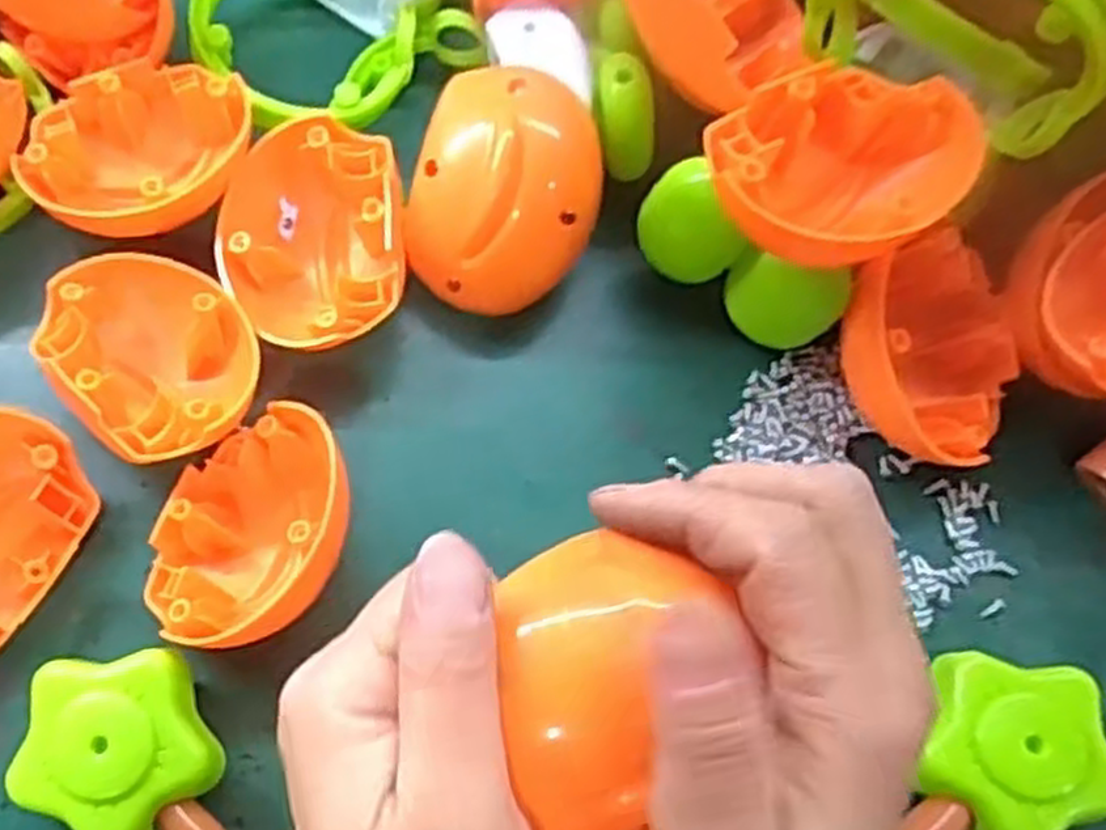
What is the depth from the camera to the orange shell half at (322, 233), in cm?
40.3
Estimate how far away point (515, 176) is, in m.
0.371
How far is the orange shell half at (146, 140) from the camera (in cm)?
41.3
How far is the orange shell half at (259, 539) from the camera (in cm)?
37.2
